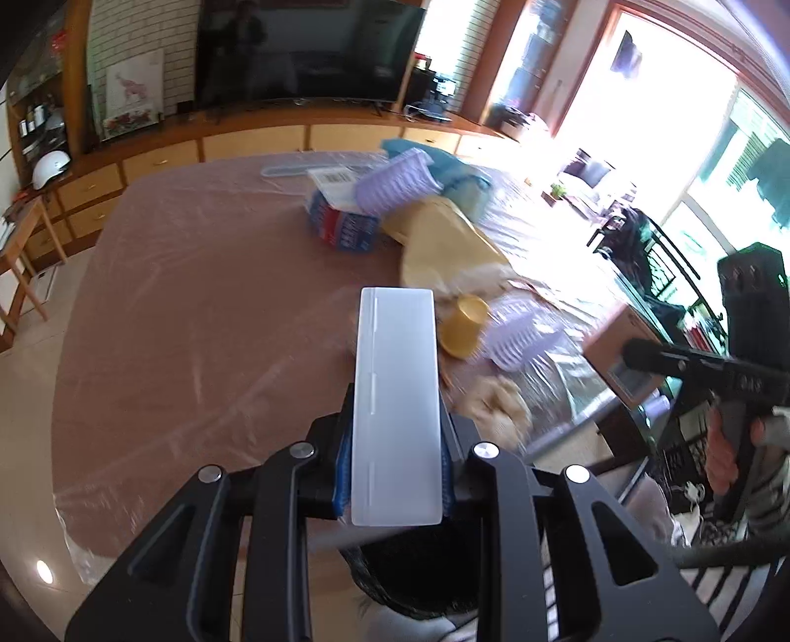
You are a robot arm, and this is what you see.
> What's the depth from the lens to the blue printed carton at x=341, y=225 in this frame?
approx. 25.2 centimetres
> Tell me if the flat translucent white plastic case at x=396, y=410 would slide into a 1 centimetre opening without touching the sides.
no
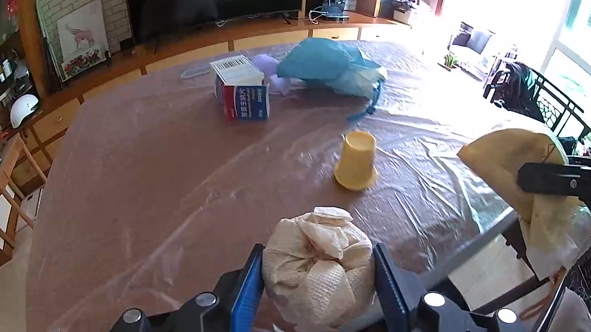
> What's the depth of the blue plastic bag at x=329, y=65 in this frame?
approx. 25.3 centimetres
